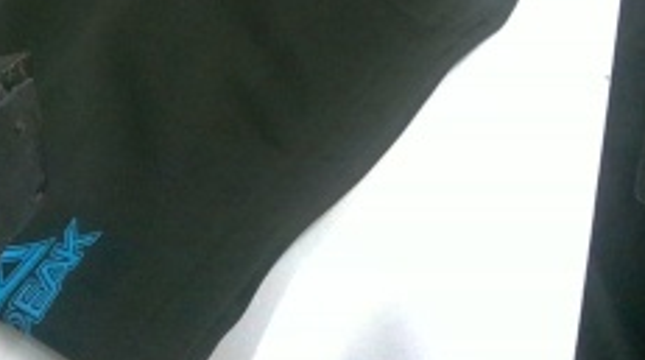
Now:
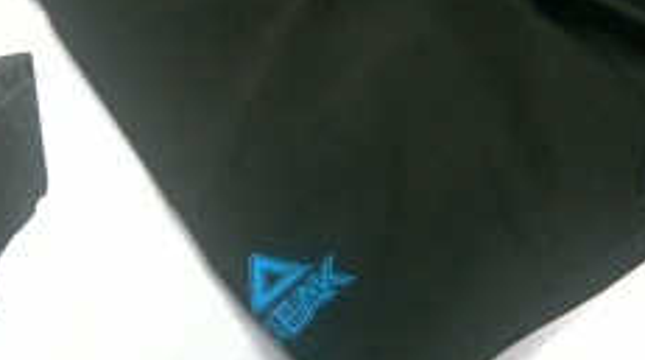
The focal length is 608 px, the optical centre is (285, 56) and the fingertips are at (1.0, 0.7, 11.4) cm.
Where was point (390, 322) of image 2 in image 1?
[150, 266]
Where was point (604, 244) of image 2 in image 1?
[361, 131]
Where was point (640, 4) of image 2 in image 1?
out of view
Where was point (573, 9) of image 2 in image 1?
out of view
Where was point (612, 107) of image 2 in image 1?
[346, 7]
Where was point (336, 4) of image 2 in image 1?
out of view
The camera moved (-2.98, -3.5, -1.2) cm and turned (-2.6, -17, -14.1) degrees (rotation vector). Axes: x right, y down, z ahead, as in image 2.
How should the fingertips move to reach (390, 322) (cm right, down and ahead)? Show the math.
Match in image 1: (150, 266)
Lens distortion: small
Without the rotation = (150, 266) rotated by (2.6, 17, 14.1) degrees = (290, 214)
Shift in y = 214 - 322 = -108 px
Pixels from centre = 214 - 56 = 158 px
Depth = (focal length · move down - pixels from centre · move ahead) / shift = (608 · (-3.5) - 158 · (-1.2)) / (-108) = (-2128 - (-189.6)) / (-108) = -1938.4 / (-108) = 17.9 cm
Right of the camera = (x - centre x) · depth / focal length = (390 - 285) · 17.9 / 608 = 3.1 cm
Down from the camera = (y - centre y) · depth / focal length = (322 - 56) · 17.9 / 608 = 7.8 cm
From the fingertips = (right, down, depth) - fingertips = (3.1, 7.8, 17.9) - (1.0, 0.7, 11.4) = (2.1, 7.1, 6.5) cm
Between the fingers? no
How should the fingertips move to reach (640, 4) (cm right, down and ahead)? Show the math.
Match in image 1: out of view, so can't triangulate
Depth ≈ 25.0 cm
Right of the camera ≈ 14.8 cm
Down from the camera ≈ -2.2 cm
From the fingertips = (right, down, depth) - fingertips = (14.8, -2.2, 25.0) - (1.0, 0.7, 11.4) = (13.8, -2.9, 13.6) cm
Between the fingers? no
